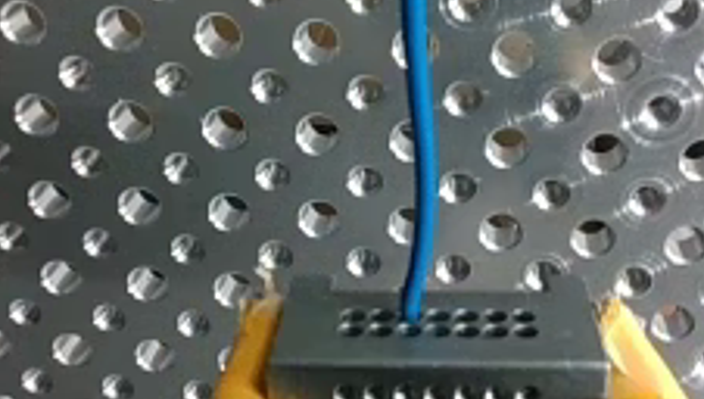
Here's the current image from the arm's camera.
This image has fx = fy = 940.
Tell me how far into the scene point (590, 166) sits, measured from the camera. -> 8 inches.
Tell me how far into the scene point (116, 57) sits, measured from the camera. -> 8 inches.
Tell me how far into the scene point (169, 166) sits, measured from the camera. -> 8 inches.
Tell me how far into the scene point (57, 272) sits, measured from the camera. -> 9 inches.
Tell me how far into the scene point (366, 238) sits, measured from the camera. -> 8 inches.
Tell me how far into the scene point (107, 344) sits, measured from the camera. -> 9 inches.
